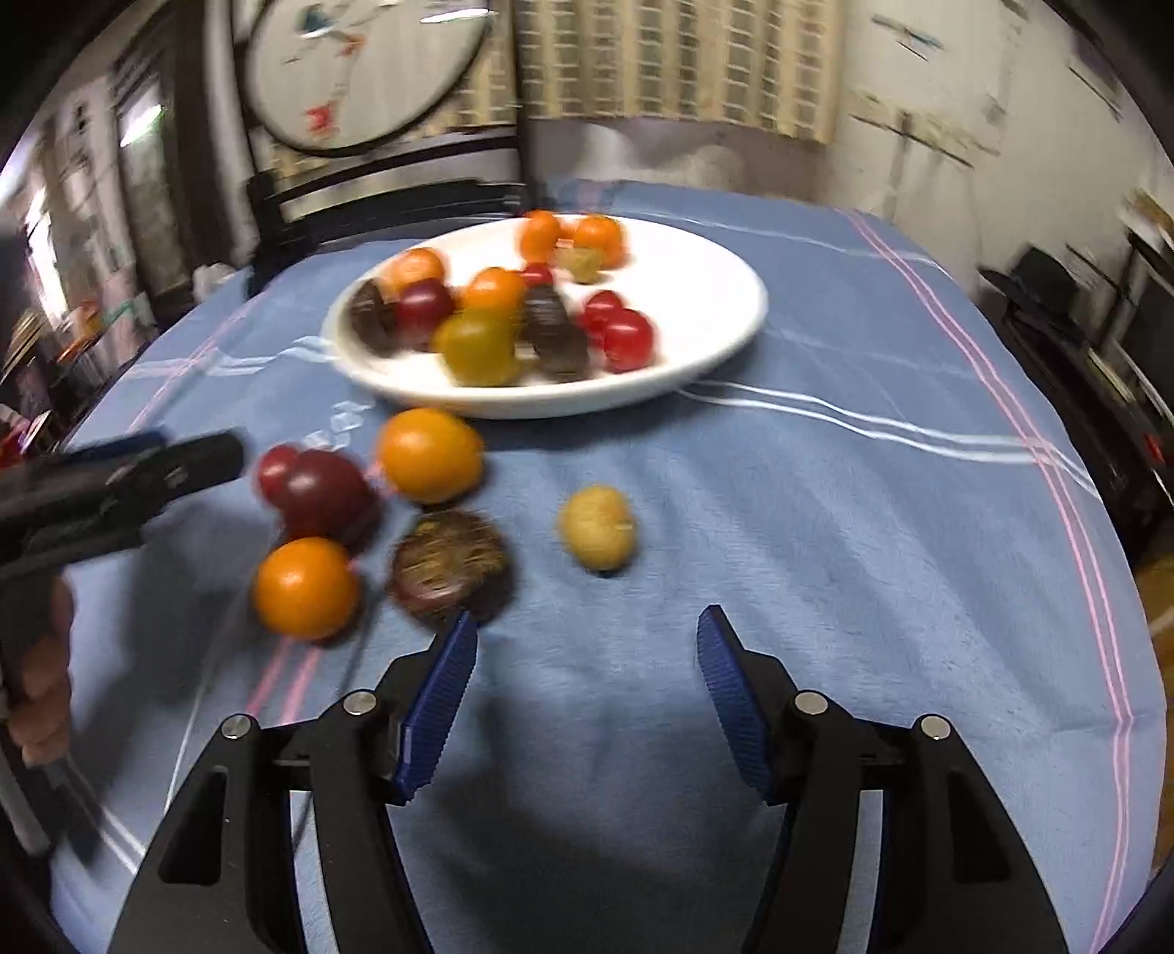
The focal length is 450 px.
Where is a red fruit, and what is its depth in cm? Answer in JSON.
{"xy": [629, 336], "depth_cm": 19.7}
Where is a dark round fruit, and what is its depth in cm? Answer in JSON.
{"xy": [373, 319], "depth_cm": 20.8}
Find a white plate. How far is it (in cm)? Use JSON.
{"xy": [703, 299], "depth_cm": 25.9}
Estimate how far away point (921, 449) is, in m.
0.183
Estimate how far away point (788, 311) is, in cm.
27.3
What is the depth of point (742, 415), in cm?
20.0
